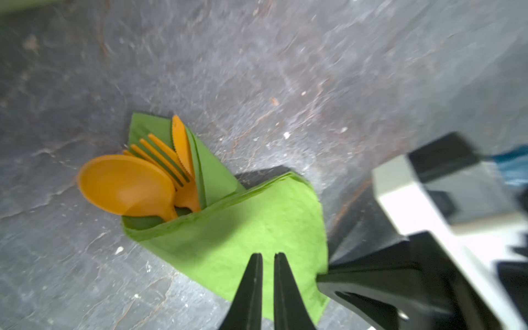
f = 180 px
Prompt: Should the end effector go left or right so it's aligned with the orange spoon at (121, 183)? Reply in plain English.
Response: The orange spoon at (121, 183) lies to the gripper's left.

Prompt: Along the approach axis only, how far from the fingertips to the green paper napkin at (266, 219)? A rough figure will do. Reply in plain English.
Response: In the pointing direction, the distance still to close between the jaws and the green paper napkin at (266, 219) is 4 cm.

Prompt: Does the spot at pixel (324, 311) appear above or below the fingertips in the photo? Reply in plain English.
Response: In the photo, the spot at pixel (324, 311) is below the fingertips.

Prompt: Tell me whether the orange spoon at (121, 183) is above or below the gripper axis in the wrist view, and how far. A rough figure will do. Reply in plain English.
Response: To bring the jaws onto the orange spoon at (121, 183) vertically in the wrist view, the gripper should travel 3 cm up.

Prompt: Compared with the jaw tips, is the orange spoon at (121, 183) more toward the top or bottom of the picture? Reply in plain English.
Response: The orange spoon at (121, 183) is nearer the top of the picture than the jaw tips.

